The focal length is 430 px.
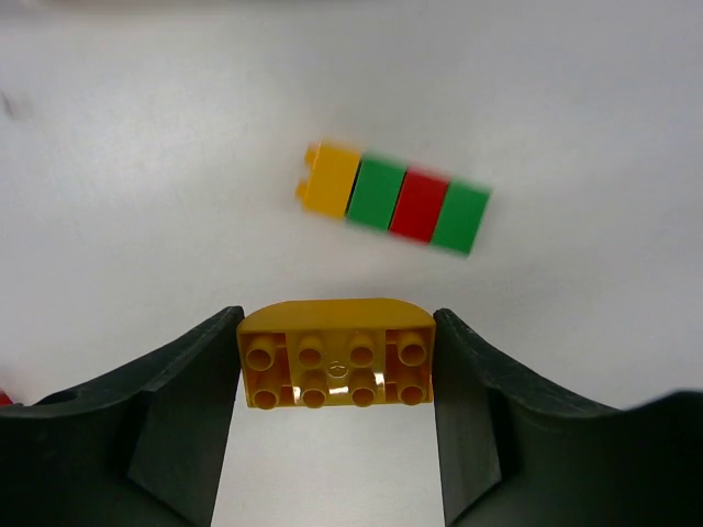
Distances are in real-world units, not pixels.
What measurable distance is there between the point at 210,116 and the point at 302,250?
82 mm

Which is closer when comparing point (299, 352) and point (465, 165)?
point (299, 352)

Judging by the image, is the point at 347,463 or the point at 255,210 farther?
the point at 347,463

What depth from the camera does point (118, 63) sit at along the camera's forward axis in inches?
8.24

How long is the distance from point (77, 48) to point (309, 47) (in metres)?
0.113

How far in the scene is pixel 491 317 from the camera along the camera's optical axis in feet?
0.781

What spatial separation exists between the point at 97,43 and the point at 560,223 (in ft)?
0.827

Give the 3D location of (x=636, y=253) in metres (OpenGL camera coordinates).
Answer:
(0.158, 0.009, -0.232)

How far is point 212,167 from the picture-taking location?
22.0 centimetres

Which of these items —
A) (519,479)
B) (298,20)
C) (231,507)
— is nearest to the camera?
(519,479)

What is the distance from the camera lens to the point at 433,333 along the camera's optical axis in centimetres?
13.1

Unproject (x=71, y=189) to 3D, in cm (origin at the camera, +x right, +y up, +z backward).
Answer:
(-14.3, 4.2, -22.1)

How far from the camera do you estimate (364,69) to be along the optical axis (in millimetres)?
212

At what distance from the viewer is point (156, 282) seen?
0.758 ft

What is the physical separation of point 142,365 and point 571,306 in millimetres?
222

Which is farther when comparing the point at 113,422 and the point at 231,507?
the point at 231,507

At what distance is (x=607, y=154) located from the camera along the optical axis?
0.725 ft

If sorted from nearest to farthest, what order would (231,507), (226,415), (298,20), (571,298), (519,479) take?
(519,479) < (226,415) < (298,20) < (571,298) < (231,507)

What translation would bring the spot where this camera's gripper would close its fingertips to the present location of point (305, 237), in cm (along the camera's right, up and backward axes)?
(-1.6, 3.4, -7.8)

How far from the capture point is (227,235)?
22.7cm

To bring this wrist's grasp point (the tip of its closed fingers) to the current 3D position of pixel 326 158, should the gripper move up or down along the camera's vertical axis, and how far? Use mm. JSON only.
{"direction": "up", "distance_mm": 67}

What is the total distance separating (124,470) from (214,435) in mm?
47

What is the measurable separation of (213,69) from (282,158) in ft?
0.178

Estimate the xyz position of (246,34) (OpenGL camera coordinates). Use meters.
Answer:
(-0.049, 0.115, -0.208)

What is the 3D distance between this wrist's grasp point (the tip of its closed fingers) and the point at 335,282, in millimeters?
84

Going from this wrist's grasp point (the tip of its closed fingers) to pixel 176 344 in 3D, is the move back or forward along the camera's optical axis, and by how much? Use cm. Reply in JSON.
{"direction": "back", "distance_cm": 4.1}

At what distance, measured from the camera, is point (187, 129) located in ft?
0.708
